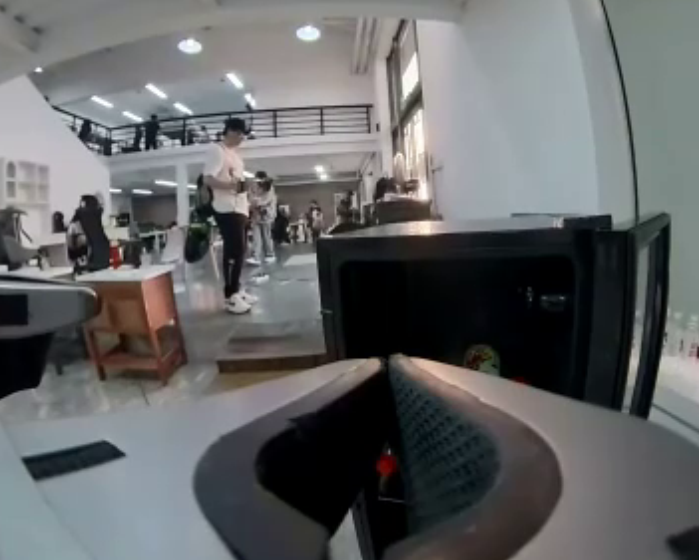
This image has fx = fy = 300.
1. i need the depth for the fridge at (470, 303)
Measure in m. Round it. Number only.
0.7
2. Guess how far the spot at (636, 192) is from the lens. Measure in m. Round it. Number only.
1.0
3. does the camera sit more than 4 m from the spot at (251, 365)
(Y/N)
N
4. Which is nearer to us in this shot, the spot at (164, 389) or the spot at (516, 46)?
spot at (516, 46)
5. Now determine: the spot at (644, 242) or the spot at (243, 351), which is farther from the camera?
spot at (243, 351)
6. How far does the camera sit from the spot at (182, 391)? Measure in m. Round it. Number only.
2.1
